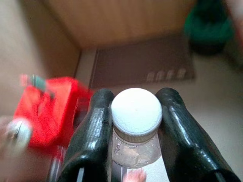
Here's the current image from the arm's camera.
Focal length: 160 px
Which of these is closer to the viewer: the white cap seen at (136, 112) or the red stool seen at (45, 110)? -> the white cap
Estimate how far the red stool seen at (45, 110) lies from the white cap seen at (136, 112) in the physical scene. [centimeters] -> 65.8 cm
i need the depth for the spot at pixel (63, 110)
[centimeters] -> 62.0 cm
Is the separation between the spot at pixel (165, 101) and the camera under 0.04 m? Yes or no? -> no
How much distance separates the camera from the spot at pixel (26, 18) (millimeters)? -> 931 mm
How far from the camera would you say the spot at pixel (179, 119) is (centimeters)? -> 6.6 cm
